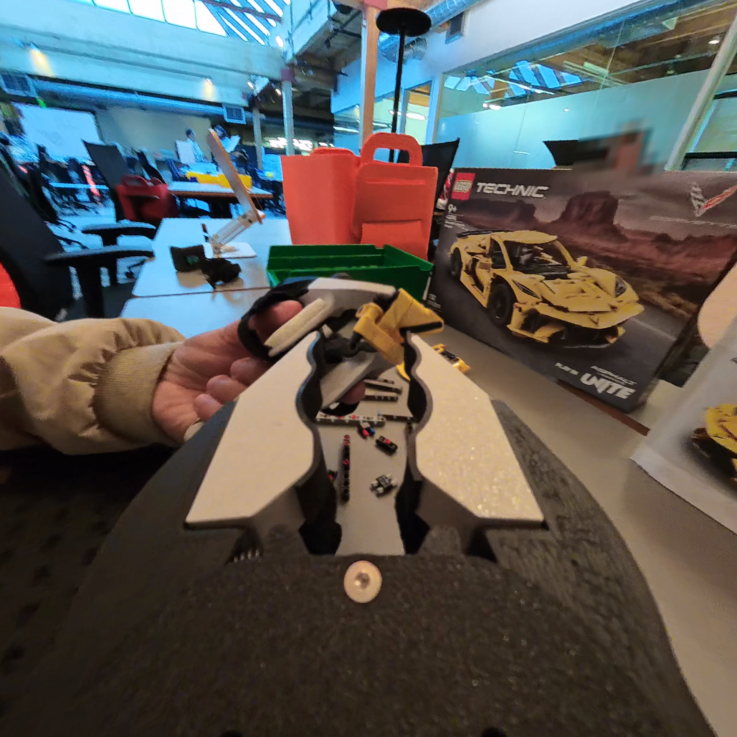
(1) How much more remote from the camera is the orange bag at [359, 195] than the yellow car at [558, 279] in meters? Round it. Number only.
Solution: 0.26
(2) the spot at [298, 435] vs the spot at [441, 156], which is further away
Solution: spot at [441, 156]
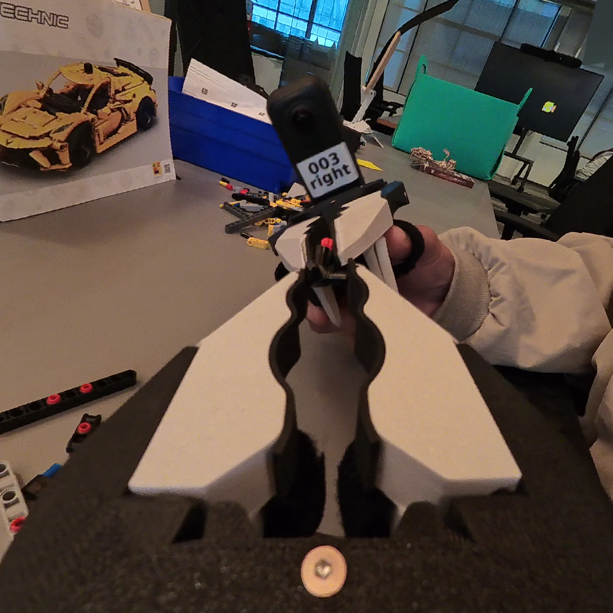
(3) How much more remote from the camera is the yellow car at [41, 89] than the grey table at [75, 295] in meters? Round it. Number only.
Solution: 0.05
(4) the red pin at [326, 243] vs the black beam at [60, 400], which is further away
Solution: black beam
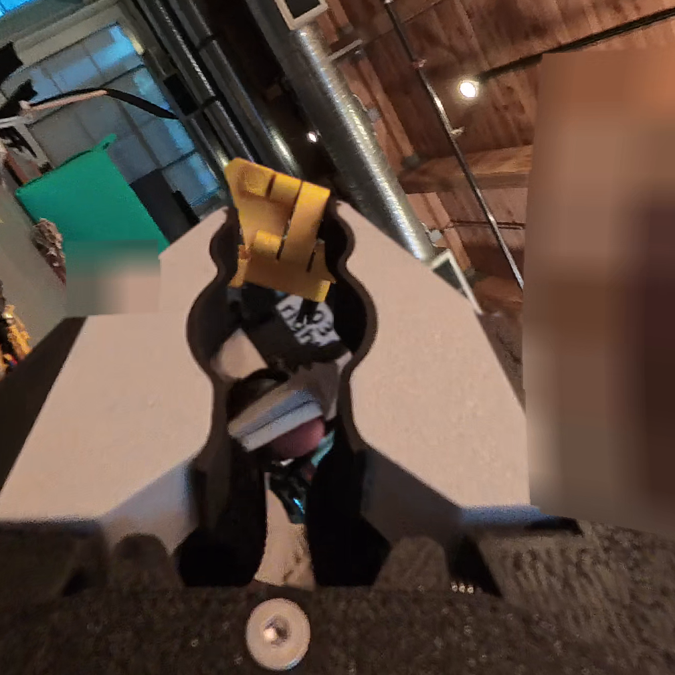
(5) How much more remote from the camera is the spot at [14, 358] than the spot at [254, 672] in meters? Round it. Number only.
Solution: 0.41
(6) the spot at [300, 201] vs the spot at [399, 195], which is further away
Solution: spot at [399, 195]
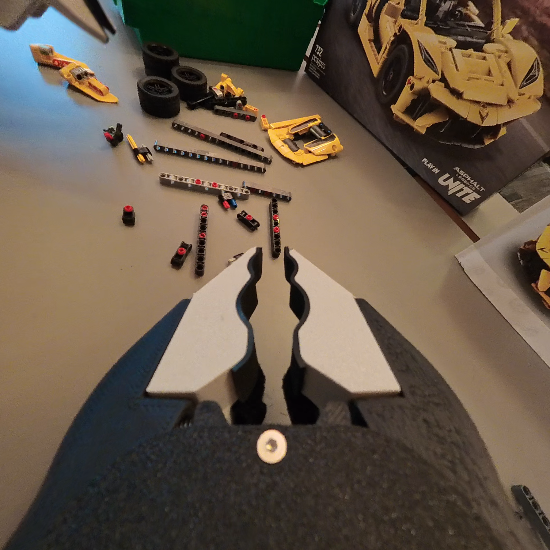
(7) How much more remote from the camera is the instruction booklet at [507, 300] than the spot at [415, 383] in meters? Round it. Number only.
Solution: 0.20
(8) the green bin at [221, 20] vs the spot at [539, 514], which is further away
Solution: green bin at [221, 20]
